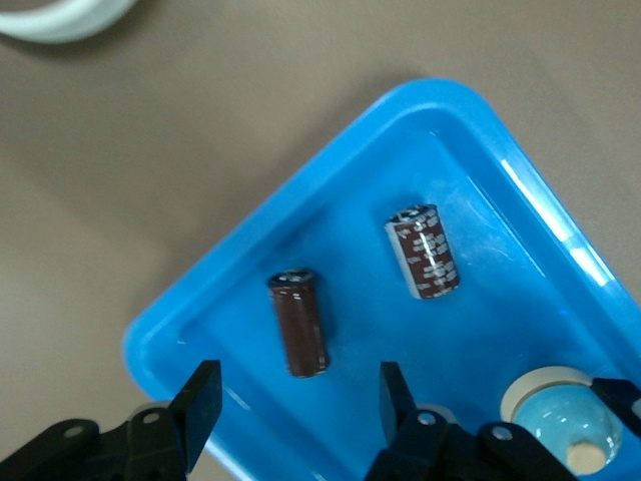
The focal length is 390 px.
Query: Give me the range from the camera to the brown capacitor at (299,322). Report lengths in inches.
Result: About 8.9 inches
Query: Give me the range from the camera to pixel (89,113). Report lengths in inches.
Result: About 9.2 inches
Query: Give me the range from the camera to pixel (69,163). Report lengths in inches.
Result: About 9.6 inches
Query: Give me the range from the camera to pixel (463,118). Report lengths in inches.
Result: About 7.2 inches
